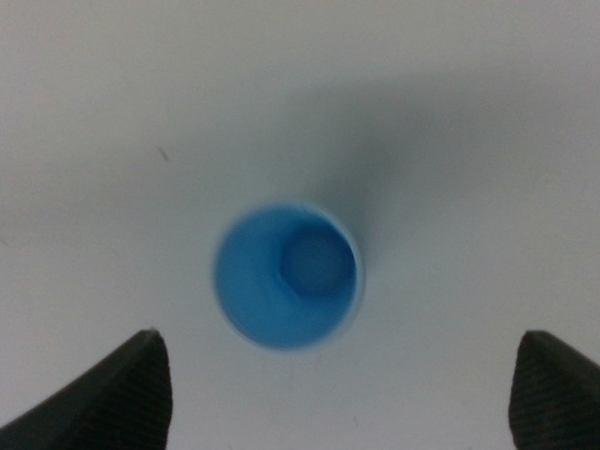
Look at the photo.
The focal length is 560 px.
Input: Based on this photo, what's the distance between the surface at (230, 174) and the surface at (313, 60)? No need to be exact. Reply in plain English.
Output: roughly 8 centimeters
Input: what is distance of the cup at (286, 275) to the camera
No need to be exact. Reply in plain English.
Output: That's 32 centimeters.
Input: What's the distance between the cup at (286, 275) and the surface at (381, 66)? No need to be exact. Reply in plain English.
Output: roughly 13 centimeters
Input: Is the surface at (13, 28) nearer than 25 centimeters to the camera or not?
Output: no
Input: What's the range from the camera to the surface at (313, 60)? No need to be exact. Reply in plain English.
Output: 33 centimeters.
Input: Which one is deeper in the image, the surface at (285, 269) or the surface at (41, 25)? Reply in plain English.
Output: The surface at (41, 25).
Input: Distance from camera to the surface at (224, 75): does it exceed 20 centimeters?
Output: yes
